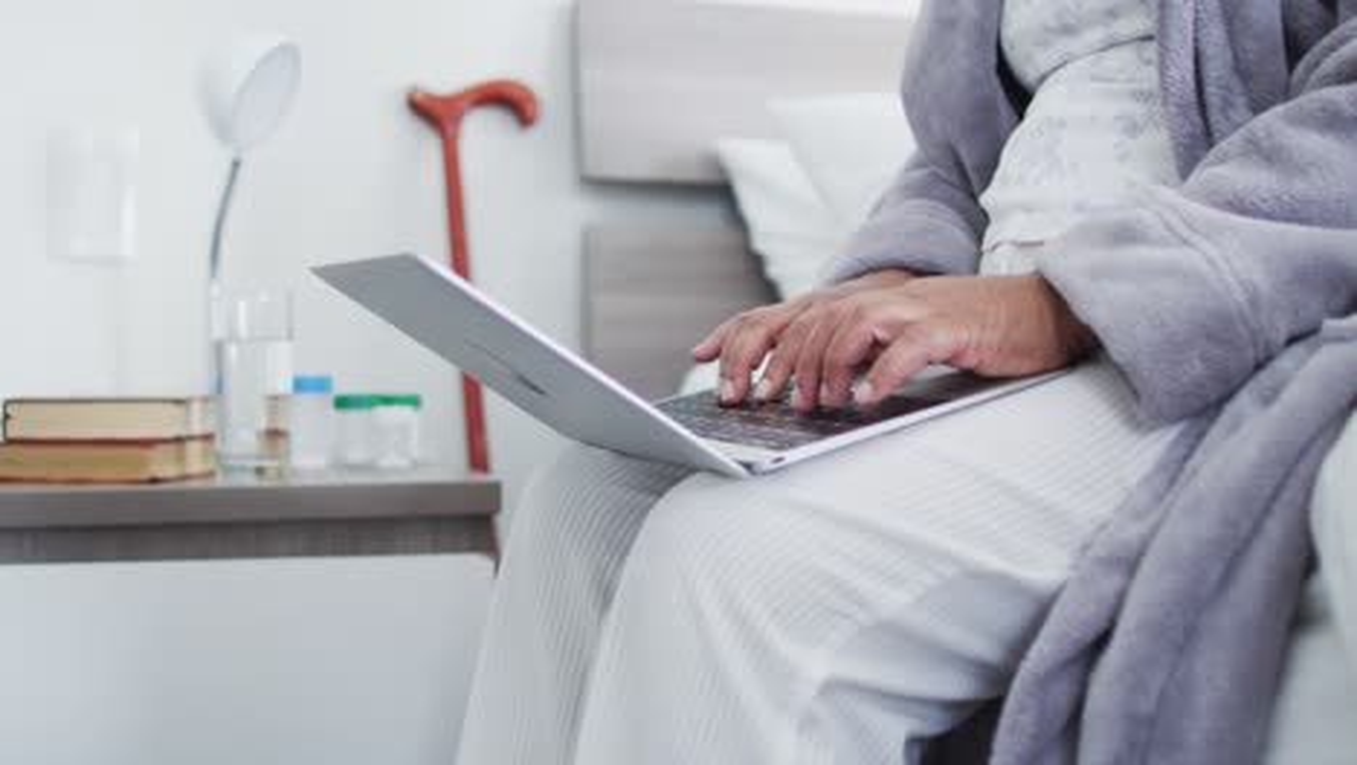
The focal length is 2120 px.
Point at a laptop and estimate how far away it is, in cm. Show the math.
Pixel: (610, 401)
Opposite edges: (320, 273), (1051, 378)
Apparent size = sqrt((1051 - 320)^2 + (378 - 273)^2) = 739 px
Physical size: about 37.1 cm
Distance from the camera = focal length * physical size / apparent size = 2120 * 37.1 / 739 = 106.4 cm
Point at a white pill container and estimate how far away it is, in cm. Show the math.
Pixel: (311, 424)
Opposite edges: (308, 470), (314, 375)
Apparent size = sqrt((314 - 308)^2 + (470 - 375)^2) = 95 px
Physical size: about 7.8 cm
Distance from the camera = focal length * physical size / apparent size = 2120 * 7.8 / 95 = 174.1 cm
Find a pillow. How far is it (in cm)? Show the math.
Pixel: (781, 212)
Opposite edges: (743, 140), (816, 285)
Apparent size = sqrt((816 - 743)^2 + (285 - 140)^2) = 162 px
Physical size: about 14.7 cm
Distance from the camera = focal length * physical size / apparent size = 2120 * 14.7 / 162 = 192.4 cm
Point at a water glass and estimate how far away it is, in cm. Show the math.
Pixel: (253, 378)
Opposite edges: (250, 291), (256, 473)
Apparent size = sqrt((256 - 250)^2 + (473 - 291)^2) = 182 px
Physical size: about 14.5 cm
Distance from the camera = focal length * physical size / apparent size = 2120 * 14.5 / 182 = 168.9 cm
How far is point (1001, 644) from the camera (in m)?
1.061
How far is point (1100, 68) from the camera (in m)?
1.244
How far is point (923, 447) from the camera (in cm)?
106.4
